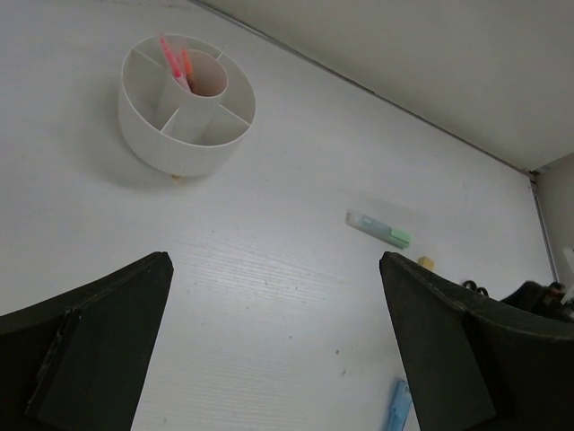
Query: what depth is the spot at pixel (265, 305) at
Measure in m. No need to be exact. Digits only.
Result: 0.43
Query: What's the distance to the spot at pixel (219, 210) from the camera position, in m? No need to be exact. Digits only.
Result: 0.45
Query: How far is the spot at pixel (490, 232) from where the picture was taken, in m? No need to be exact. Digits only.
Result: 0.71
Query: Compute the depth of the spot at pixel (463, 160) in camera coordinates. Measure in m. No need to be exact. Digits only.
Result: 0.77
